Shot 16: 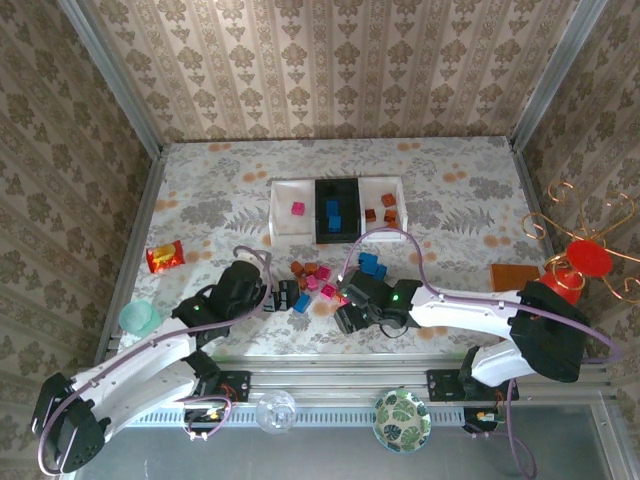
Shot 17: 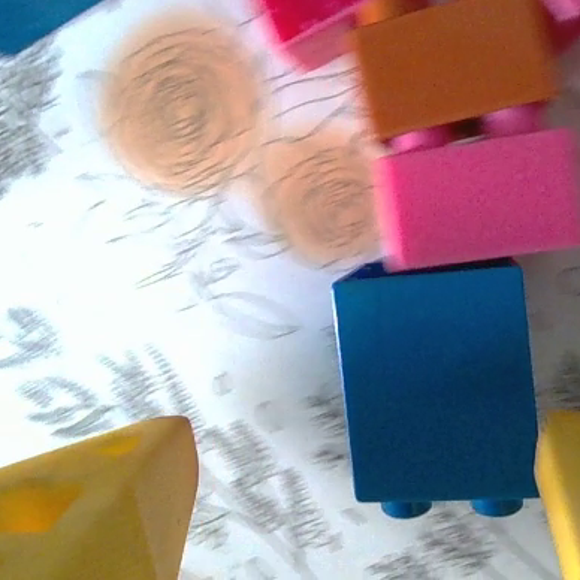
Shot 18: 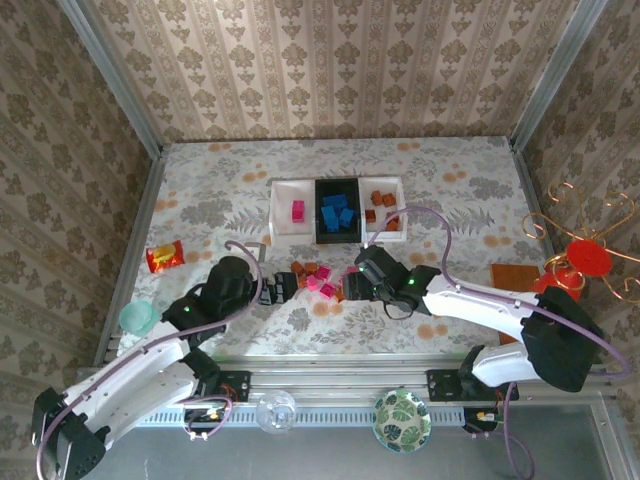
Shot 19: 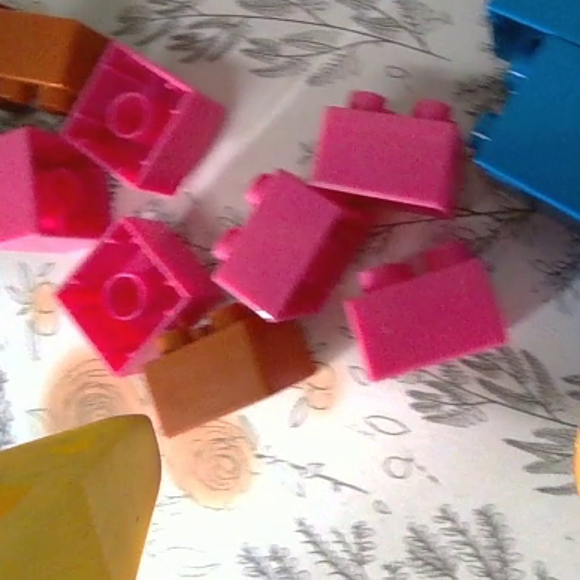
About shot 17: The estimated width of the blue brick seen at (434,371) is 1.2 in.
